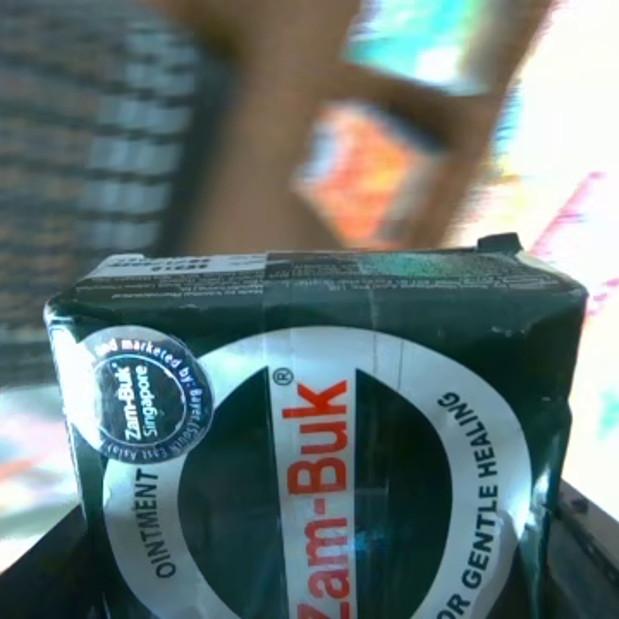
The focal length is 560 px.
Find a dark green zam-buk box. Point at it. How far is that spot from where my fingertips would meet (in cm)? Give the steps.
Where the fingertips would meet: pixel (298, 511), depth: about 9.5 cm
Dark green zam-buk box: pixel (317, 394), depth: about 6.5 cm
Forward = object depth - fingertip depth = 6.5 - 9.5 = -3.0 cm
Right of the fingertips: about 0.2 cm
Down from the fingertips: about -2.5 cm
Straight-line distance = sqrt(forward^2 + right^2 + down^2) = sqrt((-3.0)^2 + 0.2^2 + (-2.5)^2) = 3.9 cm
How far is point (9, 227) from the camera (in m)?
0.420
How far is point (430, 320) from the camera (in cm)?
6.3
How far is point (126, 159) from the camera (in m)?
0.436
